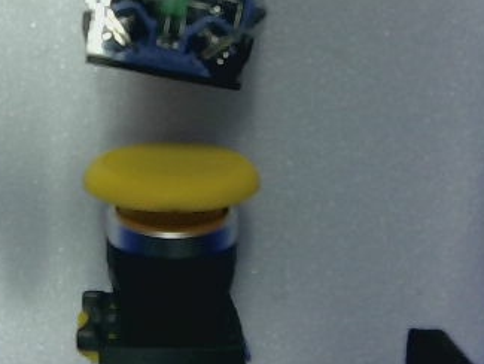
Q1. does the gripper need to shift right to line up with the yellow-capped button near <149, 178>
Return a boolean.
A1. False

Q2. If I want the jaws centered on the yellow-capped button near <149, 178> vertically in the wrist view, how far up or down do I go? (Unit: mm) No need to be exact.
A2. 40 millimetres up

